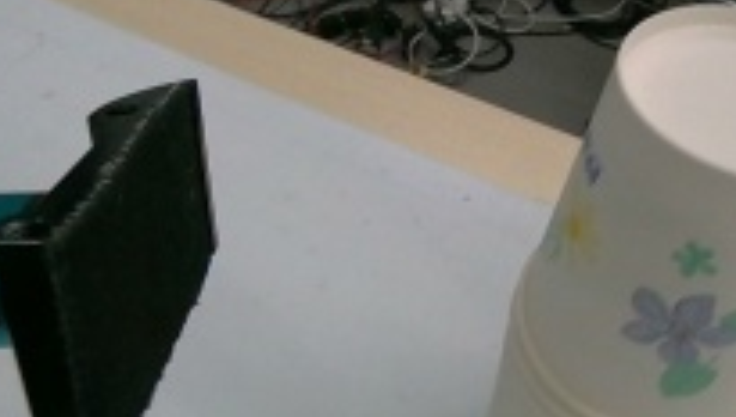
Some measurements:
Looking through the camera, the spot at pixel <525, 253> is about 35.4 cm away.
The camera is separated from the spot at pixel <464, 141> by 42.7 cm.
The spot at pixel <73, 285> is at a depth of 7.4 cm.
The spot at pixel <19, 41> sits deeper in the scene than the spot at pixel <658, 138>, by 32.9 cm.
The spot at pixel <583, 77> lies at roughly 146.4 cm from the camera.
